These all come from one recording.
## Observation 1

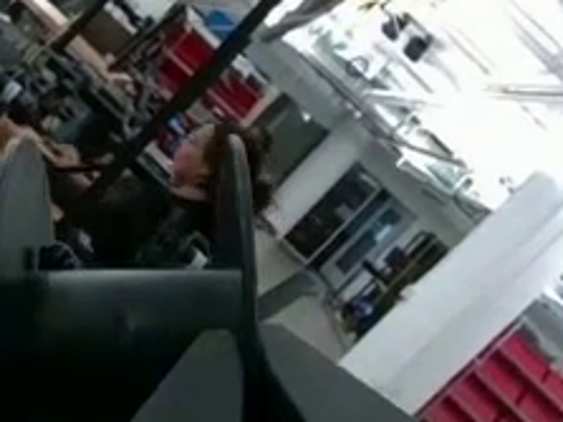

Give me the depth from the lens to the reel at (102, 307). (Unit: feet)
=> 0.4
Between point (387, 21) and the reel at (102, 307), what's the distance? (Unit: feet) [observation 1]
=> 17.0
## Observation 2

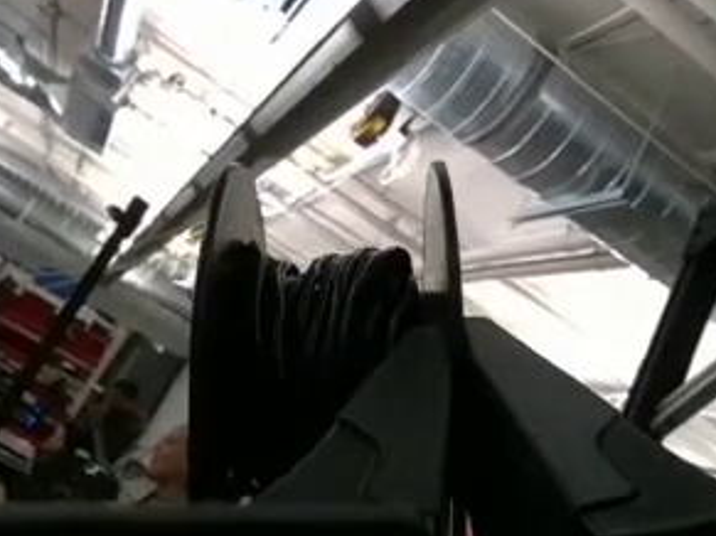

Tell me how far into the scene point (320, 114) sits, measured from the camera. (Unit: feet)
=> 8.3
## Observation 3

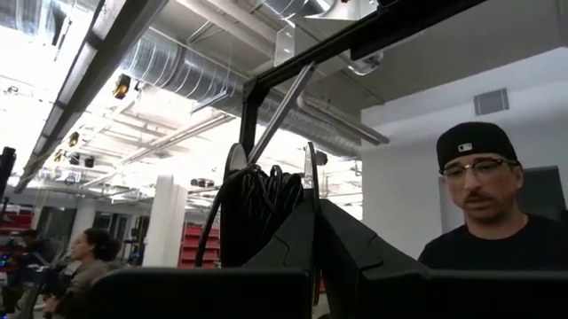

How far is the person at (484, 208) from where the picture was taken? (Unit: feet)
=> 2.0
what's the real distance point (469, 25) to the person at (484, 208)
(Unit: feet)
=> 7.9
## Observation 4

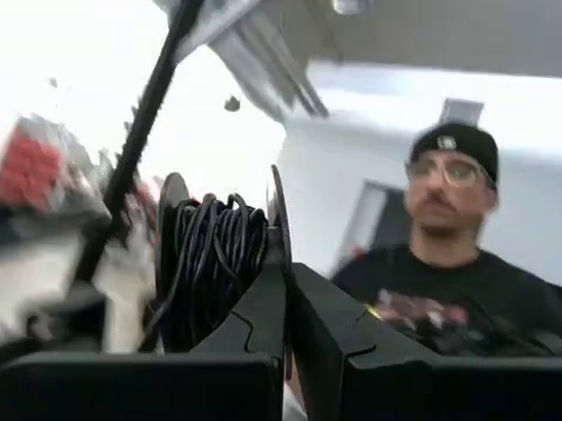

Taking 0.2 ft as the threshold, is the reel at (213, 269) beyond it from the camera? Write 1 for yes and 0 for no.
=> 1
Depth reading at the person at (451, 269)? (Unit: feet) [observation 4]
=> 2.4
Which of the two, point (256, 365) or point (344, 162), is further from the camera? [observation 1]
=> point (344, 162)
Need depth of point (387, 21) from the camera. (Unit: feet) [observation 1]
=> 16.8
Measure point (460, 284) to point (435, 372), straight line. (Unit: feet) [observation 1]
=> 1.7
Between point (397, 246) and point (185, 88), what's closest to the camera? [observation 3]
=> point (185, 88)
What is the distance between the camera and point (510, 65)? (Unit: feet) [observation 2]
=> 8.9
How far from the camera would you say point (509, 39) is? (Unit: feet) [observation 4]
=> 9.1
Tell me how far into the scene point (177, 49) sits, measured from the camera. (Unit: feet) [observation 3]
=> 8.3
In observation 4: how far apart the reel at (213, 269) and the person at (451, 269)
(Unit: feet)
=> 2.3
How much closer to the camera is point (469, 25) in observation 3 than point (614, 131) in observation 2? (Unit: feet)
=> 1.6
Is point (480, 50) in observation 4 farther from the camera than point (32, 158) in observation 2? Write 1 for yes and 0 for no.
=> 0
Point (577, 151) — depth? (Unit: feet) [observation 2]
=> 9.3
